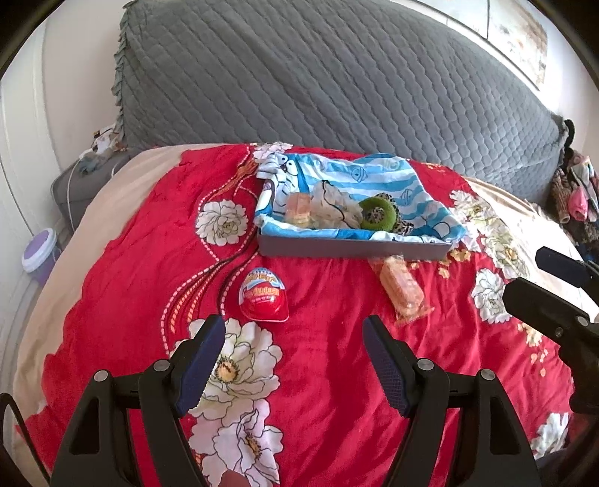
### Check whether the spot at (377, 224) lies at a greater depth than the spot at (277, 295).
yes

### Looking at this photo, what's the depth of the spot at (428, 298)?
27.6 centimeters

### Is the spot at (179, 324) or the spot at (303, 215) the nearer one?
the spot at (179, 324)

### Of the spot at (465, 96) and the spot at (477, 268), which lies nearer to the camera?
the spot at (477, 268)

